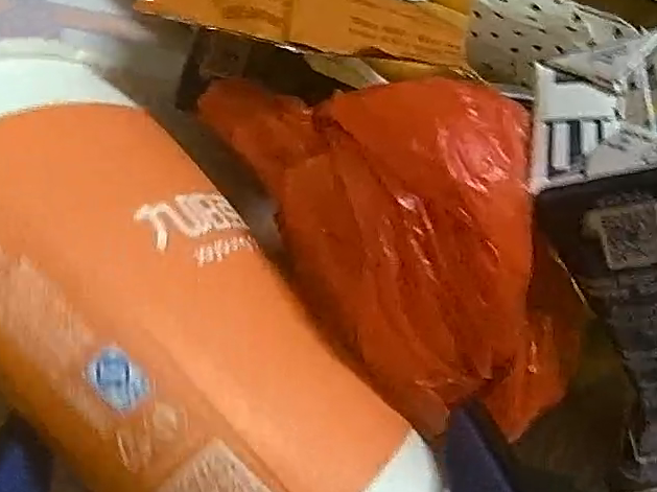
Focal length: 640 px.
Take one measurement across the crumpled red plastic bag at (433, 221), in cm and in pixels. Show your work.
Actual span ≈ 4.7 cm
Edge pixels: (304, 297), (529, 165)
Span in the image = √((529 - 304)² + (297 - 165)²) = 261 px
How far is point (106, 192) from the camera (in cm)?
10.2
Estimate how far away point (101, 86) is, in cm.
11.9
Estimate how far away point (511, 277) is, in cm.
10.1
